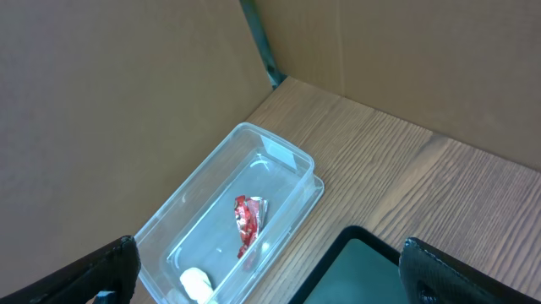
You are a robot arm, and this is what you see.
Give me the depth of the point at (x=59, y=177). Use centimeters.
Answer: 43.2cm.
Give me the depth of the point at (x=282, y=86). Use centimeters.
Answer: 70.8cm.
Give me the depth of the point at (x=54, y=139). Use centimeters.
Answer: 40.3cm.
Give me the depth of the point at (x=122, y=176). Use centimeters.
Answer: 51.7cm.
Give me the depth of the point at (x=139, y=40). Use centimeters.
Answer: 42.9cm.
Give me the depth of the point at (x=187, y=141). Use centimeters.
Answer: 59.7cm.
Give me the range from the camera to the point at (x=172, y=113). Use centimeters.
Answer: 53.7cm.
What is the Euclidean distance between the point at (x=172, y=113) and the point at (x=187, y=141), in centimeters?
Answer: 8.1cm.
